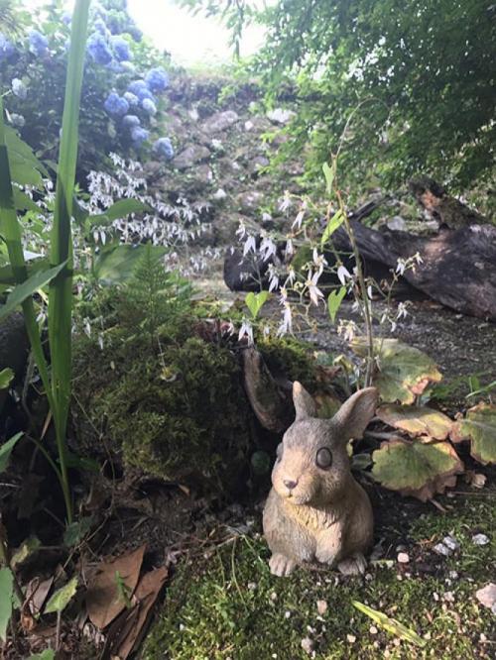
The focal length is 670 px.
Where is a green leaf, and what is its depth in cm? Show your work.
Position in the image: (417, 467)
Edge pixels: (374, 465), (462, 470)
Size in pixels = √((462 − 374)² + (470 − 465)²) = 88 px
Real size ≈ 6.5 cm
Distance = focal length × real size / size in pixels = 670 × 6.5 / 88 = 49.5 cm
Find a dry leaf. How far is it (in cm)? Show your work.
Position in the image: (108, 588)
Edge pixels: (91, 621), (144, 544)
Size in pixels = √((144 − 91)² + (621 − 544)²) = 93 px
Real size ≈ 6.7 cm
Distance = focal length × real size / size in pixels = 670 × 6.7 / 93 = 48.3 cm
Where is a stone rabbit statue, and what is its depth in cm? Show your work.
Position in the image: (318, 489)
Edge pixels: (310, 560), (354, 393)
Size in pixels = √((354 − 310)² + (560 − 393)²) = 173 px
Real size ≈ 11.6 cm
Distance = focal length × real size / size in pixels = 670 × 11.6 / 173 = 44.9 cm
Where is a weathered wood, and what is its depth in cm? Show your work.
Position in the image: (266, 393)
Edge pixels: (245, 350), (284, 430)
Size in pixels = √((284 − 245)² + (430 − 350)²) = 89 px
Real size ≈ 7.0 cm
Distance = focal length × real size / size in pixels = 670 × 7.0 / 89 = 52.7 cm
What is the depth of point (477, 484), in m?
0.521
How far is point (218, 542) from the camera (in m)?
0.501
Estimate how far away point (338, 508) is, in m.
0.450
